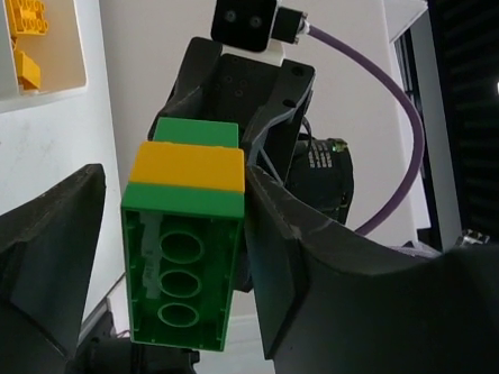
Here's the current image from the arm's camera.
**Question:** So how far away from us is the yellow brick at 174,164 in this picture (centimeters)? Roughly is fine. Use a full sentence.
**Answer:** From the lens, the yellow brick at 174,164 is about 13 cm away.

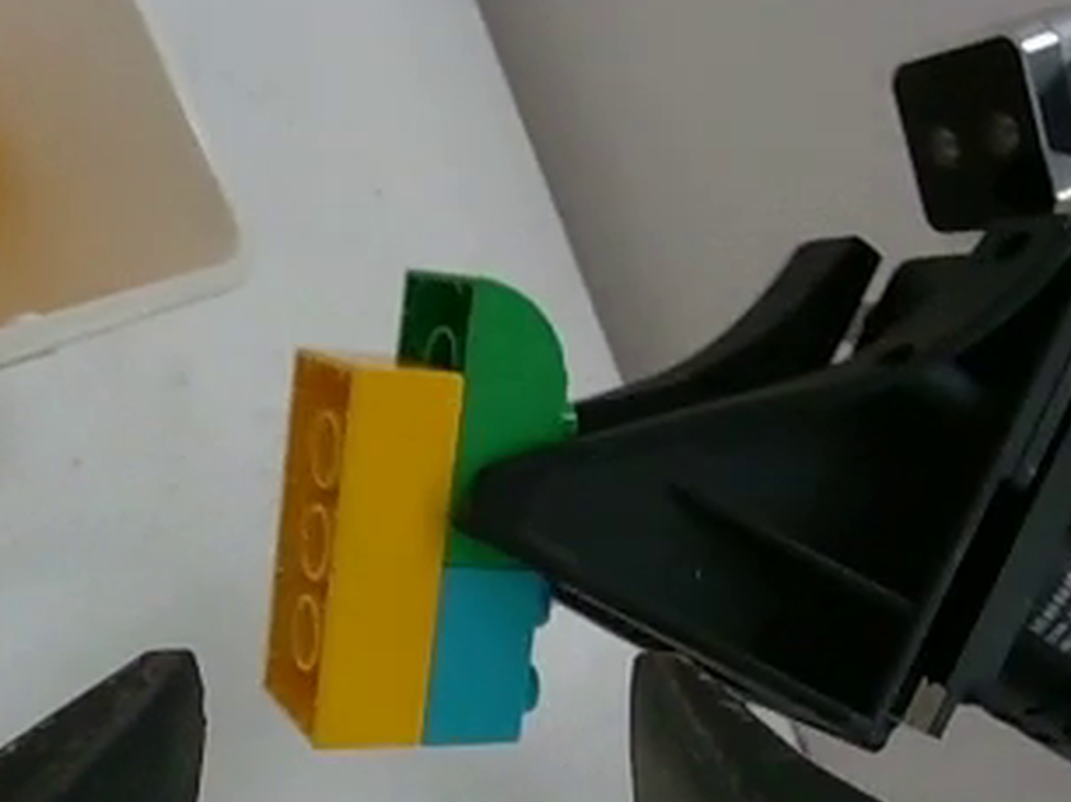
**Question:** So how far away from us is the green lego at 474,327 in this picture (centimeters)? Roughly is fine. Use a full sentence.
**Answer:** From the lens, the green lego at 474,327 is about 22 cm away.

